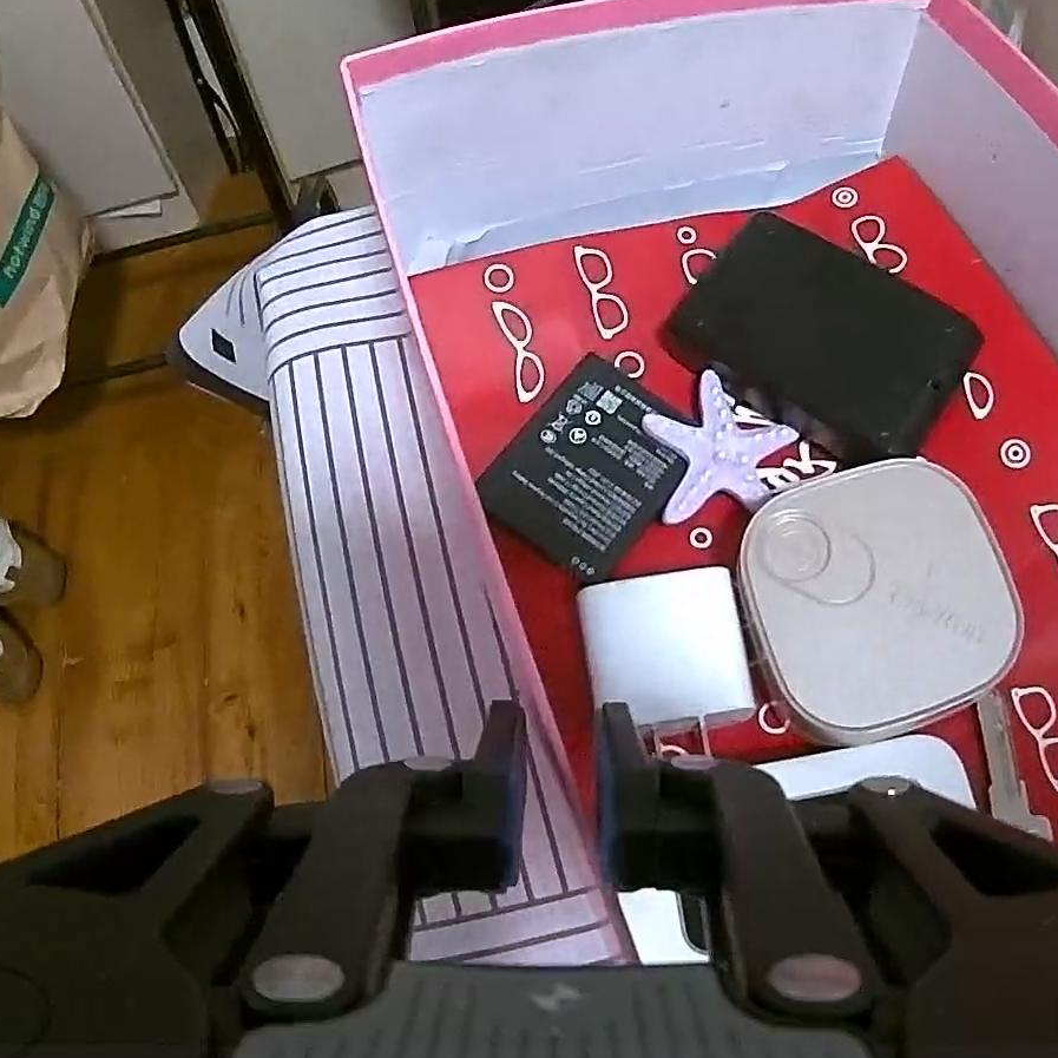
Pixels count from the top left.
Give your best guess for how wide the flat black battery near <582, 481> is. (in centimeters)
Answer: About 6.2 centimeters across.
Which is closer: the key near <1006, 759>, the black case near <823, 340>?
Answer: Looks like the key.
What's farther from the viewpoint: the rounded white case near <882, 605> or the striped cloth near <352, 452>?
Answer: The striped cloth is further.
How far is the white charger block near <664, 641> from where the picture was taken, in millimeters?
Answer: 232 millimeters, roughly.
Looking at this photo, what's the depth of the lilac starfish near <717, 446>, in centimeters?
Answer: I'd estimate 26.6 centimeters.
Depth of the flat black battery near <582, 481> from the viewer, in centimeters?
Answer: The camera is 26.7 centimeters from the flat black battery near <582, 481>.
